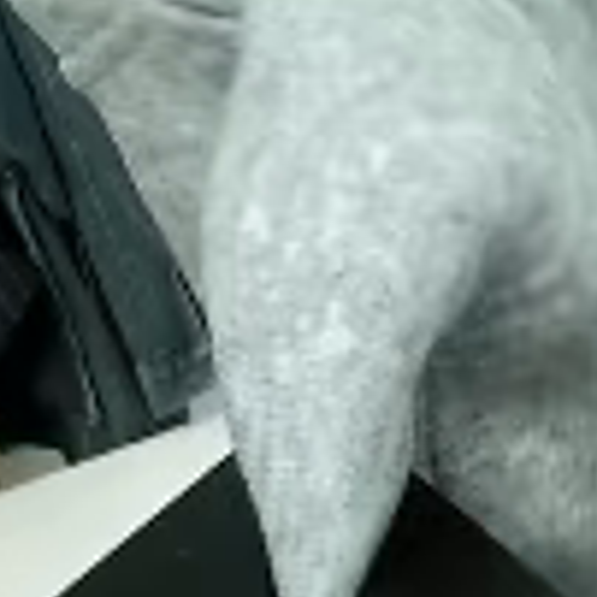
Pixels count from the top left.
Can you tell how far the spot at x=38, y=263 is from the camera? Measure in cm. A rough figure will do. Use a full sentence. Seen from the camera, the spot at x=38, y=263 lies at a depth of 122 cm.
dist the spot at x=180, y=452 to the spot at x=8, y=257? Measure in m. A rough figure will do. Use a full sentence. The spot at x=180, y=452 and the spot at x=8, y=257 sit about 0.24 m from each other.
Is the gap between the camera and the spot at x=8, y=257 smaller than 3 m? Yes
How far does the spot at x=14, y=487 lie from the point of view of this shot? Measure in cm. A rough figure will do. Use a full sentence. The distance between the lens and the spot at x=14, y=487 is 125 cm.
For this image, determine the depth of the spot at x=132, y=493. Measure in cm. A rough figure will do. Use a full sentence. In this image, the depth of the spot at x=132, y=493 is roughly 111 cm.
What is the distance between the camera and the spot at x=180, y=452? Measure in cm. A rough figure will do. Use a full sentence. From the lens, the spot at x=180, y=452 is about 115 cm away.
